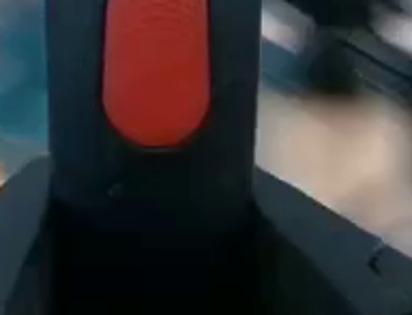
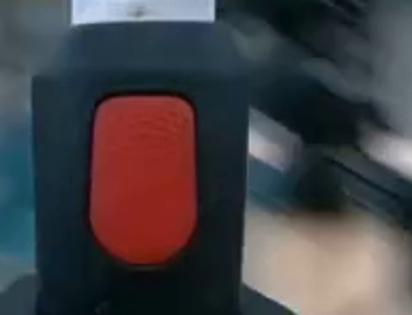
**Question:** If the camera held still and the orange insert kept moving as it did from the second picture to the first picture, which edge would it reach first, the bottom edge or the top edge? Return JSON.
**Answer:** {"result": "the top edge"}

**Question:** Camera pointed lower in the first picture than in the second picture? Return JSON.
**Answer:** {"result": "yes"}

